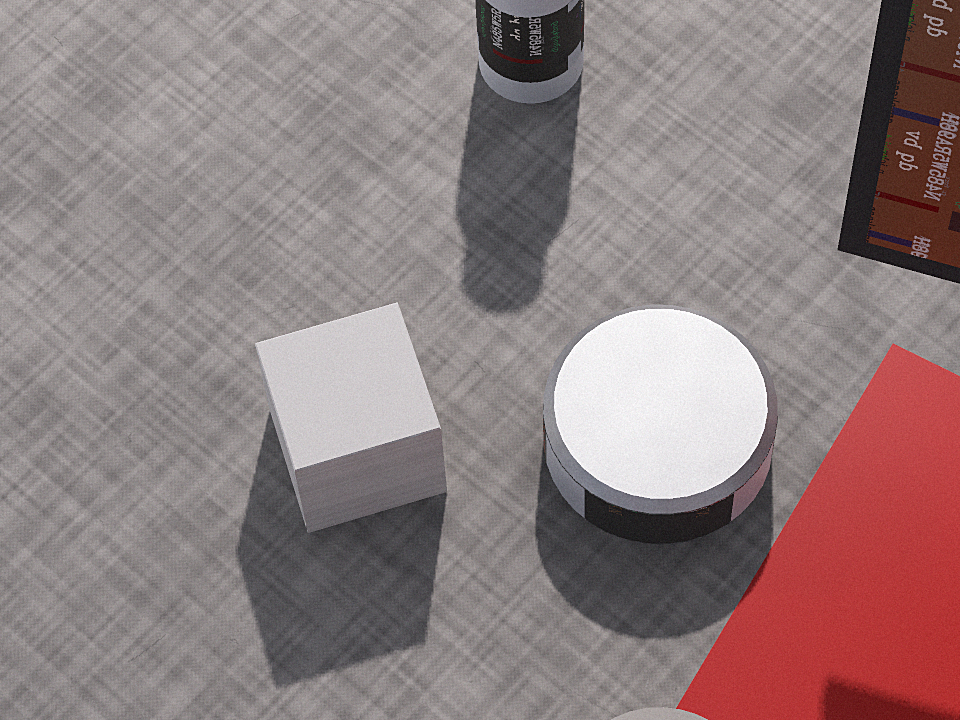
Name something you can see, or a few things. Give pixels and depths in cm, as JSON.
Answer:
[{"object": "can", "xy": [659, 424], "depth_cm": 95.2}]

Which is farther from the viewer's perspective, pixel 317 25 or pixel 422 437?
pixel 317 25

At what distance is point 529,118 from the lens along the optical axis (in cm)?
105.6

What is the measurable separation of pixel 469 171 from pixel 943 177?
10.05 inches

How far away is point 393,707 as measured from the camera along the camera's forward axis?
0.942m

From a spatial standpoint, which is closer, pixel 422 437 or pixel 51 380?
pixel 422 437

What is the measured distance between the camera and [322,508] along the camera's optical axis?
960 millimetres

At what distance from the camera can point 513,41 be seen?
1023mm

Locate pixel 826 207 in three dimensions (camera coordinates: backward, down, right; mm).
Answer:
(-1033, -59, 135)

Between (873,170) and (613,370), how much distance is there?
151 mm

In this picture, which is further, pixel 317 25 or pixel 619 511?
pixel 317 25

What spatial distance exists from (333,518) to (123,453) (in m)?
0.086

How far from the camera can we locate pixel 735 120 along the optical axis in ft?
3.455

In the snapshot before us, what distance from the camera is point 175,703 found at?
946 mm

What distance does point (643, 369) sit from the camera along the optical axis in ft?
3.159

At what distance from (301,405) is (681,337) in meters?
0.142

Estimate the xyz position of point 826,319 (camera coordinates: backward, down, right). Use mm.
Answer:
(-1010, -15, 132)

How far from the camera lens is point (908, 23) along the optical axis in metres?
0.777
